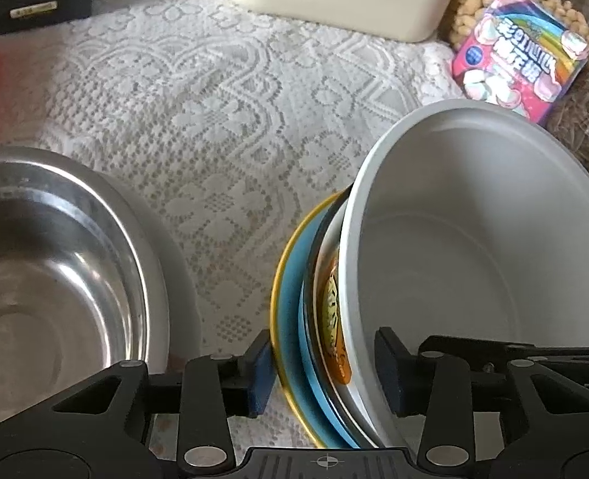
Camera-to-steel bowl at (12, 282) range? 7.1 in.
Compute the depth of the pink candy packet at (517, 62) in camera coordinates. 13.2 in.
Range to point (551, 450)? 2.0 in.
